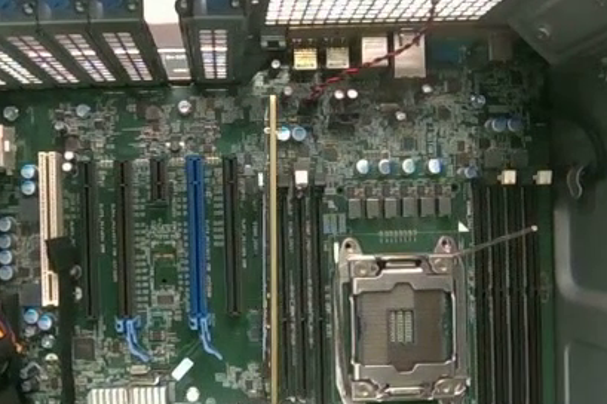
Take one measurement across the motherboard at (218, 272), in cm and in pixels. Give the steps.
Actual size ≈ 32.2 cm
Edge pixels: (0, 278), (550, 263)
Size in the image = √((550 − 0)² + (278 − 263)²) = 550 px
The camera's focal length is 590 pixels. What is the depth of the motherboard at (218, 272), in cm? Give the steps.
Distance from the camera = focal length × actual size ÷ size in the image = 590 × 32.2 ÷ 550 = 34.5 cm
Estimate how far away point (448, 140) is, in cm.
34.5
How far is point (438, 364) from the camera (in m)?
0.339
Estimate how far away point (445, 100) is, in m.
0.345
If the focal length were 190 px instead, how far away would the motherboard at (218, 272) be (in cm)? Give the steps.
Distance from the camera = focal length × actual size ÷ size in the image = 190 × 32.2 ÷ 550 = 11.1 cm
